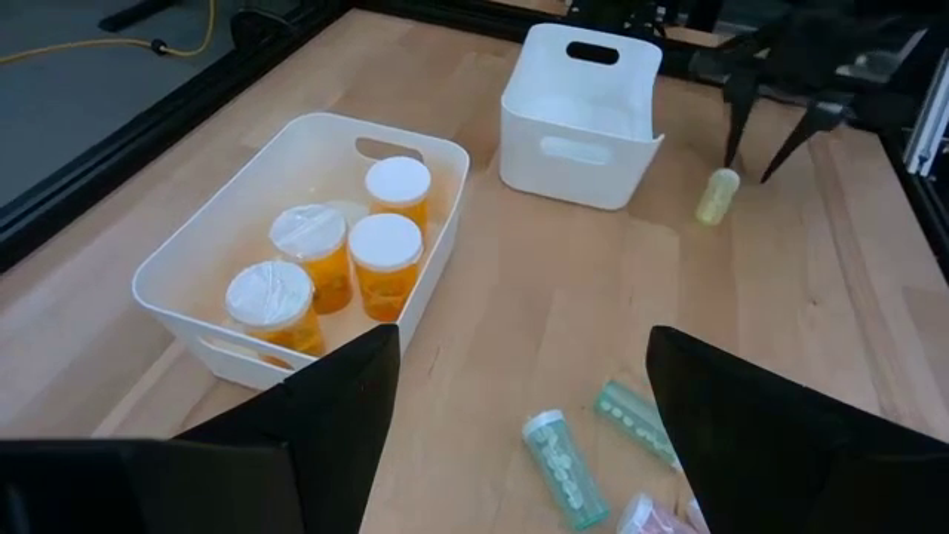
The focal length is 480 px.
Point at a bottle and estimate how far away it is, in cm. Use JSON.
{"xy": [722, 180], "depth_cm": 42.9}
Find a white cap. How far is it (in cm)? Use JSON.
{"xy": [387, 235], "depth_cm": 30.0}
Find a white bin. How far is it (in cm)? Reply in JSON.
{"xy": [579, 141], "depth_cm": 39.4}
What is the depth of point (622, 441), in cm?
29.8
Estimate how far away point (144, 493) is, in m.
0.038
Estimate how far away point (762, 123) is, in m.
0.581
